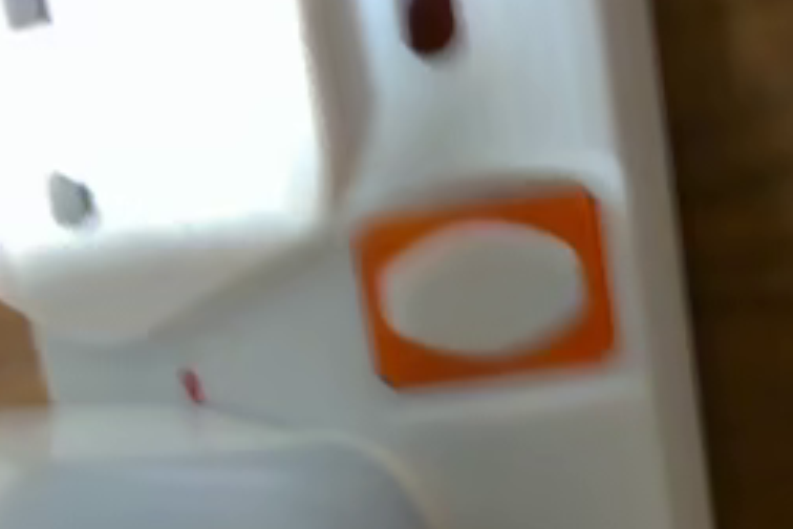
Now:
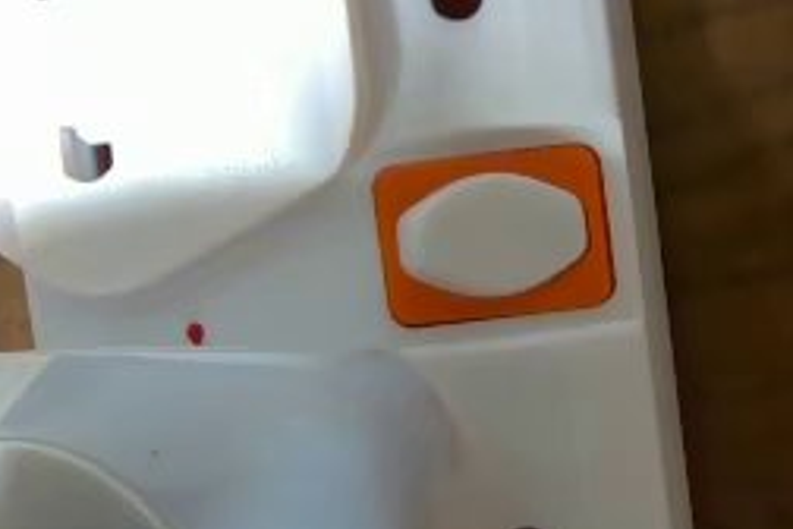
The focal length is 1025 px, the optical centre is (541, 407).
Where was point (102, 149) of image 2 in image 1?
[83, 191]
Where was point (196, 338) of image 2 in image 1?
[192, 390]
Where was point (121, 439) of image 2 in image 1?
out of view
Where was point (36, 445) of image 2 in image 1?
out of view
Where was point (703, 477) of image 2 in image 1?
[730, 507]
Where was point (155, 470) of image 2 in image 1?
out of view
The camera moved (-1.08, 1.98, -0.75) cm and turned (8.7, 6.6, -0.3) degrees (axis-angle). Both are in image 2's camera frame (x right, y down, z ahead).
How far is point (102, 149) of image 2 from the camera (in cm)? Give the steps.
Match in image 1: (83, 191)
Lens distortion: small
Corrected for the turn = (83, 191) rotated by (-8.7, -6.6, 0.3) degrees = (-55, 339)
Disparity in y = 339 − 149 = 190 px
Pixels from centre = 339 − 407 = -68 px
Depth = (focal length × move down − pixels from centre × move ahead) / disparity = (1025 × 1.98 − (-68) × (-0.75)) / 190 = (2029.5 − 51) / 190 = 1978.5 / 190 = 10.4 cm
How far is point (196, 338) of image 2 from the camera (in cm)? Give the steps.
Match in image 1: (192, 390)
Lens distortion: small
Corrected for the turn = (192, 390) rotated by (-8.7, -6.6, 0.3) degrees = (50, 547)
Disparity in y = 547 − 338 = 209 px
Pixels from centre = 547 − 407 = 140 px
Depth = (focal length × move down − pixels from centre × move ahead) / disparity = (1025 × 1.98 − 140 × (-0.75)) / 209 = (2029.5 − (-105)) / 209 = 2134.5 / 209 = 10.2 cm
